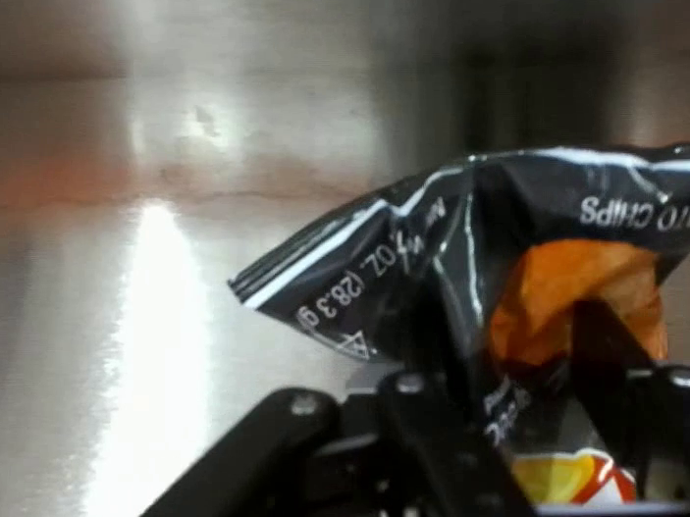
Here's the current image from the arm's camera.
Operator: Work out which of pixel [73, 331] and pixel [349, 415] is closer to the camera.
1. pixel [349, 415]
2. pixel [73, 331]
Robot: 1
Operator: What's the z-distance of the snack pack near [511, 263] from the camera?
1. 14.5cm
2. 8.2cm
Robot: 1
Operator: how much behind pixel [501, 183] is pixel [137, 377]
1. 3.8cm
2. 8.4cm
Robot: 2
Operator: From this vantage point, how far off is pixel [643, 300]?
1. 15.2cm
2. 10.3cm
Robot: 1
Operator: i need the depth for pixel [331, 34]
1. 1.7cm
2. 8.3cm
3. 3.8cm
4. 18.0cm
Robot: 4
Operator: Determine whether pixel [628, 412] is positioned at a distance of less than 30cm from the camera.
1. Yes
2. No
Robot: 1
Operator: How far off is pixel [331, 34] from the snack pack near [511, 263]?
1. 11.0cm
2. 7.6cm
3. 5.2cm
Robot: 2
